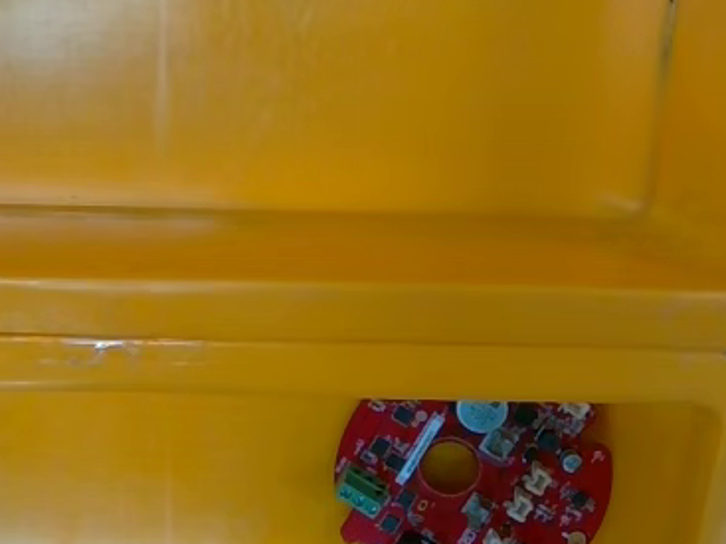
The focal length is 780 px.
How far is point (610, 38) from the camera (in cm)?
23.2
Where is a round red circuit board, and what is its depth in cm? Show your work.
Position in the image: (537, 491)
Edges: (342, 499), (605, 506)
Apparent size = sqrt((605 - 342)^2 + (506 - 499)^2) = 263 px
True size: about 8.9 cm
Distance = focal length * true size / apparent size = 780 * 8.9 / 263 = 26.4 cm
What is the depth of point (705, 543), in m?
0.207
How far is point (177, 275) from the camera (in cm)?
19.0
